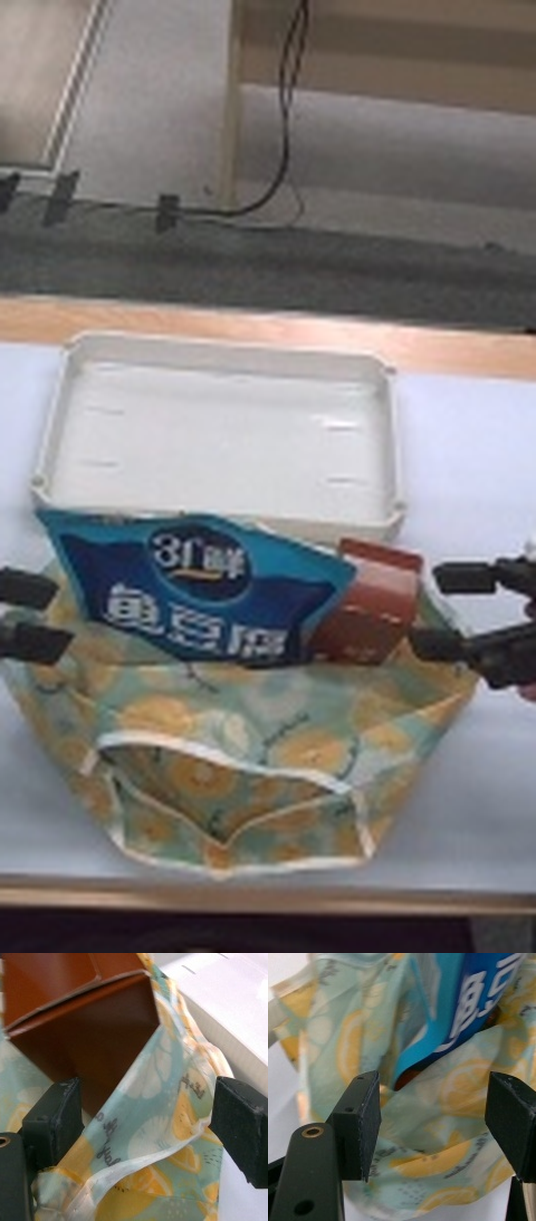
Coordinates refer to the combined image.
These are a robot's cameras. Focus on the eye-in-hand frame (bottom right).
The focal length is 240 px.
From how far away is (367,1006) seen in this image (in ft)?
0.46

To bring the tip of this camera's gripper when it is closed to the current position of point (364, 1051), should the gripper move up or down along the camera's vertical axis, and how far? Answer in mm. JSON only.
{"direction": "up", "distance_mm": 22}

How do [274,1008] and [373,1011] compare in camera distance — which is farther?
[274,1008]

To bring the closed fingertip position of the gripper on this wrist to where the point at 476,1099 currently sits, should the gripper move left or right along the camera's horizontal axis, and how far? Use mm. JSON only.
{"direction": "right", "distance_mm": 28}

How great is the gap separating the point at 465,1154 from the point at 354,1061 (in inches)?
3.12

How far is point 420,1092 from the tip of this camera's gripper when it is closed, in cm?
2.8

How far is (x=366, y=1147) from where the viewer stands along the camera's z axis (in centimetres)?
8.4

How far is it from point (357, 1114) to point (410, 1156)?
0.07 meters

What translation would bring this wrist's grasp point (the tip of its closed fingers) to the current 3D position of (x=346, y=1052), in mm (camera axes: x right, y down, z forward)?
(-44, -21, 24)

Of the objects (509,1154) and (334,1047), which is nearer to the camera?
(509,1154)

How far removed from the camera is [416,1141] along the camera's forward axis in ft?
0.47

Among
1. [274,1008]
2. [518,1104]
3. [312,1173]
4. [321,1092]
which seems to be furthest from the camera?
[274,1008]

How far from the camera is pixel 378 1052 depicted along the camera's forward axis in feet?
0.45

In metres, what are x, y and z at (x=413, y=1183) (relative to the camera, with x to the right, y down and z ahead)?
(0.007, 0.055, 0.138)

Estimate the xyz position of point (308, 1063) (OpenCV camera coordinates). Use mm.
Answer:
(-49, -12, 129)

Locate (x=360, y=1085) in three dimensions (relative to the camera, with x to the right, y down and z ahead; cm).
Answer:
(-1.6, -0.1, 9.5)

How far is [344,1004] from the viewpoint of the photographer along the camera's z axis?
5.59 inches

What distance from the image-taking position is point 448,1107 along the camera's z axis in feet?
0.46

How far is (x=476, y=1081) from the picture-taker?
134 mm

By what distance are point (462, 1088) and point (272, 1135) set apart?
158mm

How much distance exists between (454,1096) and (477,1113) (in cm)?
1.5

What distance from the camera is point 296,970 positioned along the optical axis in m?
0.29

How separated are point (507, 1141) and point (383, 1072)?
0.07 meters

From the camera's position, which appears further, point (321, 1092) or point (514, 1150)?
point (321, 1092)

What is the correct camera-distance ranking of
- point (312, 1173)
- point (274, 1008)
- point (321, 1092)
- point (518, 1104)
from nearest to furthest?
point (312, 1173) → point (518, 1104) → point (321, 1092) → point (274, 1008)

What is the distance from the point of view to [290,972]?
29.0cm
